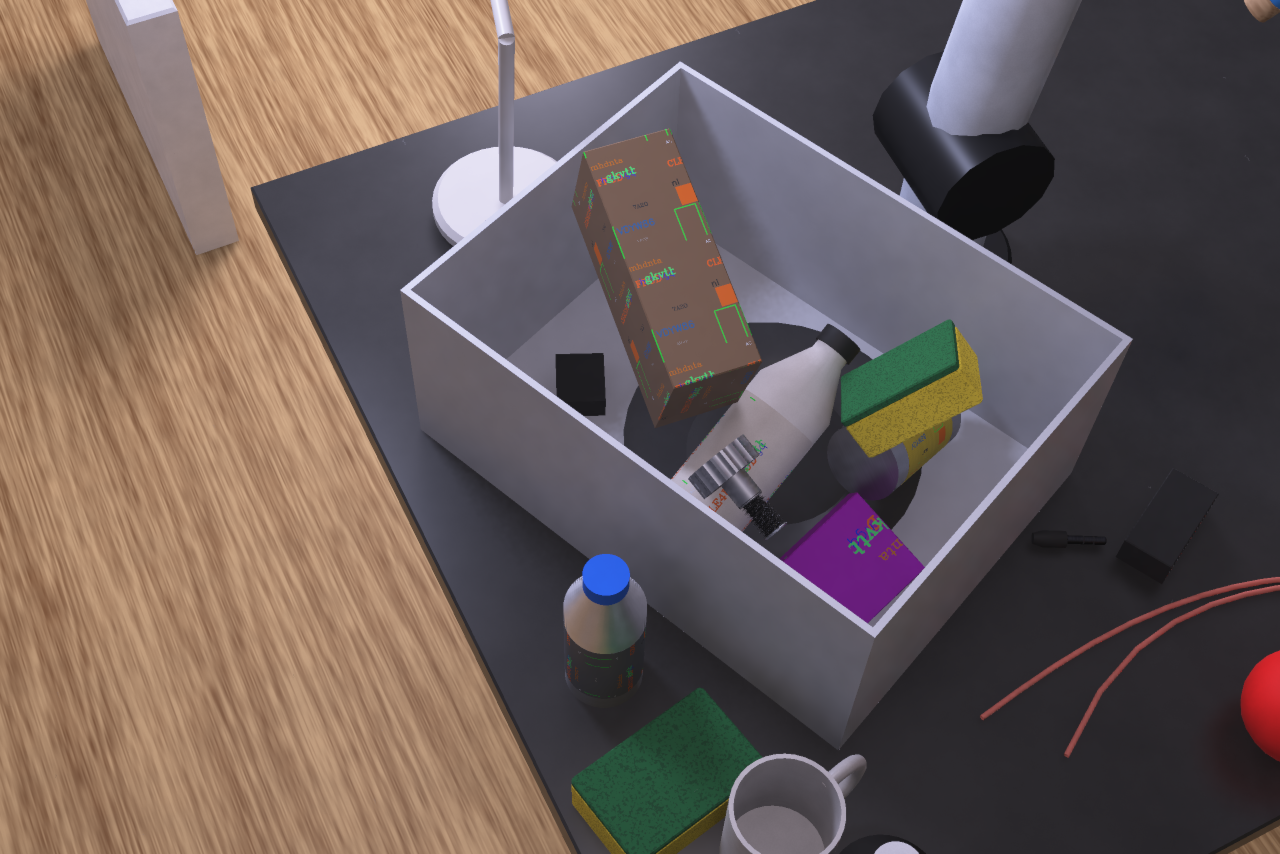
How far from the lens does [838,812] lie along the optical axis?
3.328ft

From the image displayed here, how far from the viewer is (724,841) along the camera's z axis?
1.035 m

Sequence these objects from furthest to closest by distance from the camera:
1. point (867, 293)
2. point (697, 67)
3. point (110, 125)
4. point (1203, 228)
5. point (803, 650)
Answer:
1. point (110, 125)
2. point (697, 67)
3. point (1203, 228)
4. point (867, 293)
5. point (803, 650)

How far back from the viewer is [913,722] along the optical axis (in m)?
1.130

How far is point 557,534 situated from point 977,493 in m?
0.319

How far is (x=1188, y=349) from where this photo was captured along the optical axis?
131.9 cm

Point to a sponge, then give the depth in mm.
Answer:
(665, 779), 1059 mm

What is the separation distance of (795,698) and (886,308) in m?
0.328

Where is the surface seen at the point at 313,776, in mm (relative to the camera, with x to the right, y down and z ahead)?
(-385, 412, 1922)

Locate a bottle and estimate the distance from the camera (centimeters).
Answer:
[604,633], 104.4 centimeters

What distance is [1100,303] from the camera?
134.4 cm

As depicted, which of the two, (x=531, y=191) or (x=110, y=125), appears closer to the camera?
(x=531, y=191)

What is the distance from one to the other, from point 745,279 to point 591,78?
267 mm

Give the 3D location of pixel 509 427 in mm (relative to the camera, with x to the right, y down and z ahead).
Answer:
(-91, 0, 1139)

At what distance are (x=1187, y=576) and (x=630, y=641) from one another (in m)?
0.435

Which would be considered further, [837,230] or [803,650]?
[837,230]

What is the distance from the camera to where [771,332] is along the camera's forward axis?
4.235 ft

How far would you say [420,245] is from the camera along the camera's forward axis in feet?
4.455

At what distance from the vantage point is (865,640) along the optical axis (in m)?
0.986
